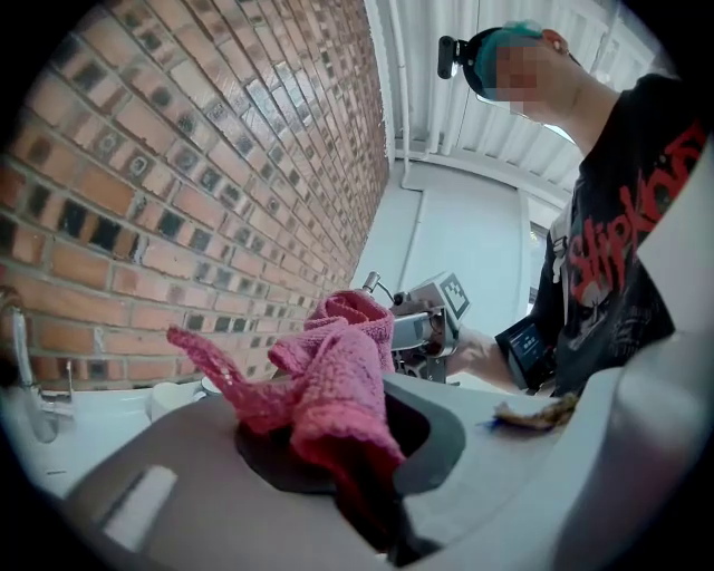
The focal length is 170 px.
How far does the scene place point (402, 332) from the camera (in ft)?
0.528

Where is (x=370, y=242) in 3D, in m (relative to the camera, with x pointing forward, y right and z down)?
(1.430, 0.059, -0.344)

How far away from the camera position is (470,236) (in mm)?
1285

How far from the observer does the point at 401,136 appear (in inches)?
59.81

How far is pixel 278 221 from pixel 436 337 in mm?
534

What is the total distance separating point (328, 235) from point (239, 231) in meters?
0.481

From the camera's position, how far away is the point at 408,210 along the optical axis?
145.5cm

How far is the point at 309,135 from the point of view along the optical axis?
45.8cm

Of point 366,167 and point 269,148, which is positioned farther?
point 366,167

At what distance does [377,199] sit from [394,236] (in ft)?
1.264

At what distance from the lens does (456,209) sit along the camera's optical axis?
1366 mm

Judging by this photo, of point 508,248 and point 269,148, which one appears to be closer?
point 269,148

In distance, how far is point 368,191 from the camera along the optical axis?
1144 millimetres

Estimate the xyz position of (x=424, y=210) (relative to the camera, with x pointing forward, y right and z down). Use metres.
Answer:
(1.409, 0.546, -0.653)

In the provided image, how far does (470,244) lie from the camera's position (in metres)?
1.269

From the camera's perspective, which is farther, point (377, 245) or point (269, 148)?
point (377, 245)

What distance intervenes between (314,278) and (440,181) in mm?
1574

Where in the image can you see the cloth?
[335, 384]
